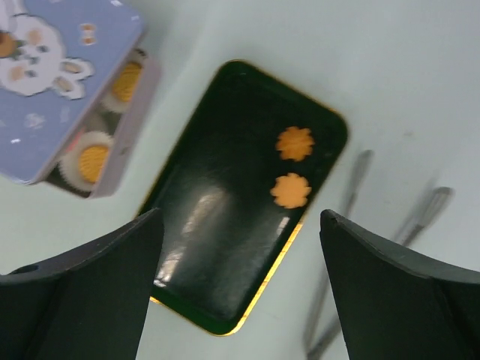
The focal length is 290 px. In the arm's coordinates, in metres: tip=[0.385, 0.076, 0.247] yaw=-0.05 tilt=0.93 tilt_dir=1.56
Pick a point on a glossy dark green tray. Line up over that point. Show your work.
Glossy dark green tray: pixel (227, 229)
Where the gripper would land: (251, 202)
Gap right in the picture ≈ -0.030 m
Gap up in the picture ≈ -0.034 m
Picture right, in the arm's axes = (cos(yaw), sin(yaw)) = (cos(-0.05), sin(-0.05)) = (0.999, -0.050)
Picture up, in the arm's axes = (-sin(yaw), cos(yaw)) = (0.050, 0.999)
Move = gap right × picture right + gap up × picture up = -0.030 × (0.999, -0.050) + (-0.034) × (0.050, 0.999) = (-0.032, -0.032) m
Goal = tip + move = (0.385, 0.076) + (-0.032, -0.032) = (0.353, 0.044) m
Distance to move = √((-0.032)² + (-0.032)²) = 0.045 m
Already lined up (within 0.02 m)? 0.045 ≥ 0.02, so no
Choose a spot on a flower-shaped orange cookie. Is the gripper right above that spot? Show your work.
Flower-shaped orange cookie: pixel (290, 190)
Where the gripper would land: (251, 202)
Gap right in the picture ≈ 0.048 m
Gap up in the picture ≈ 0.014 m
Picture right, in the arm's axes = (cos(yaw), sin(yaw)) = (cos(-0.05), sin(-0.05)) = (0.999, -0.050)
Picture up, in the arm's axes = (-sin(yaw), cos(yaw)) = (0.050, 0.999)
Move = gap right × picture right + gap up × picture up = 0.048 × (0.999, -0.050) + 0.014 × (0.050, 0.999) = (0.049, 0.012) m
Goal = tip + move = (0.385, 0.076) + (0.049, 0.012) = (0.434, 0.088) m
Distance to move = √(0.049² + 0.012²) = 0.050 m
Lined up (within 0.02 m)? 0.050 ≥ 0.02, so no
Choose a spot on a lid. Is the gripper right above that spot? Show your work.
Lid: pixel (64, 48)
Where the gripper would land: (251, 202)
Gap right in the picture ≈ -0.163 m
Gap up in the picture ≈ 0.142 m
Picture right, in the arm's axes = (cos(yaw), sin(yaw)) = (cos(-0.05), sin(-0.05)) = (0.999, -0.050)
Picture up, in the arm's axes = (-sin(yaw), cos(yaw)) = (0.050, 0.999)
Move = gap right × picture right + gap up × picture up = -0.163 × (0.999, -0.050) + 0.142 × (0.050, 0.999) = (-0.156, 0.150) m
Goal = tip + move = (0.385, 0.076) + (-0.156, 0.150) = (0.229, 0.226) m
Distance to move = √((-0.156)² + 0.150²) = 0.216 m
Lined up (within 0.02 m)? 0.216 ≥ 0.02, so no
